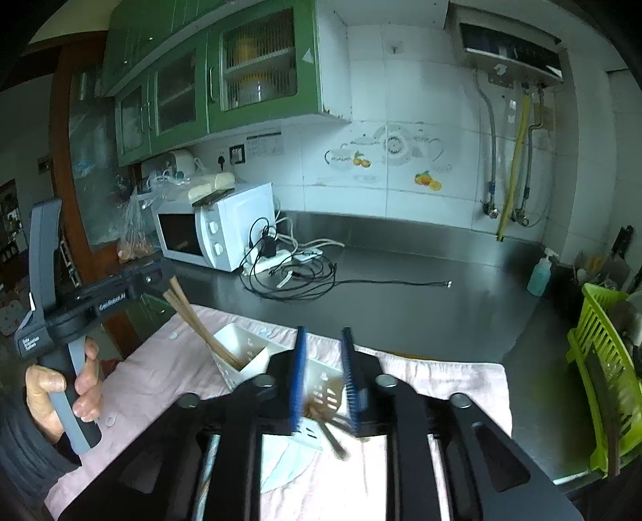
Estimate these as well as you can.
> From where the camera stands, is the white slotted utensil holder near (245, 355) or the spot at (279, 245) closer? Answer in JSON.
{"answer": "white slotted utensil holder near (245, 355)"}
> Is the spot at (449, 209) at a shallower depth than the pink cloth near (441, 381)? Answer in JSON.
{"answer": false}
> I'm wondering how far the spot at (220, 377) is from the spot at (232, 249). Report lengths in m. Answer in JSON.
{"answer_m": 0.452}
